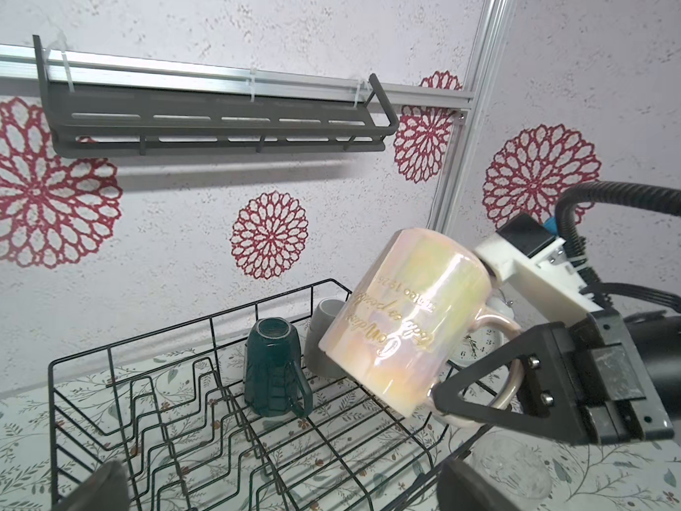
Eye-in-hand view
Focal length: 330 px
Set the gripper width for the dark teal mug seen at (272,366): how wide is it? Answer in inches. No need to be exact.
3 in.
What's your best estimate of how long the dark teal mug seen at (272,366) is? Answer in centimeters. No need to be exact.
13 cm.
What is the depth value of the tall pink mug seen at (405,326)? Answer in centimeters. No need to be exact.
20 cm.
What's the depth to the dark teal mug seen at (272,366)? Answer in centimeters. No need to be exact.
43 cm.
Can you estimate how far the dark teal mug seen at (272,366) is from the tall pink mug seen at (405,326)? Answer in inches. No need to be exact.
10 in.
